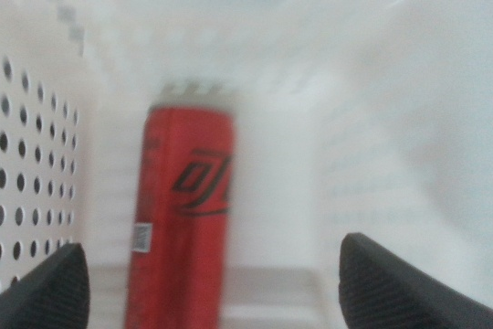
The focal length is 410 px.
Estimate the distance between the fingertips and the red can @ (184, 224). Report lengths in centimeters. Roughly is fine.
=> 11 cm
